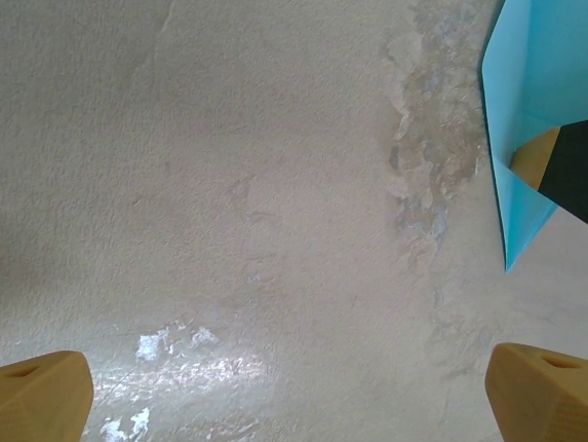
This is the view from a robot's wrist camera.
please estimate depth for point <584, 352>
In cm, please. Around 39.3 cm.
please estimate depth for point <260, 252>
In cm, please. Around 15.5 cm.
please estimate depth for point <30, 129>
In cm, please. Around 10.5 cm.
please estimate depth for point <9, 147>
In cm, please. Around 10.3 cm.
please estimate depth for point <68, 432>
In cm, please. Around 8.5 cm.
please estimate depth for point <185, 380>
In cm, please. Around 14.5 cm.
